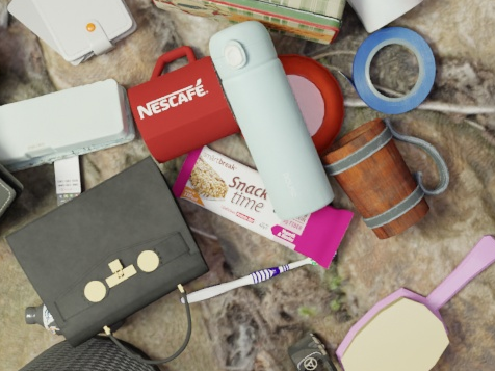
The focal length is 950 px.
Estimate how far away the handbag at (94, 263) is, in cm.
101.5
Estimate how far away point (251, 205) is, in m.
1.055
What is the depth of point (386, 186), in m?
0.998
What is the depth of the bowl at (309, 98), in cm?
104.8
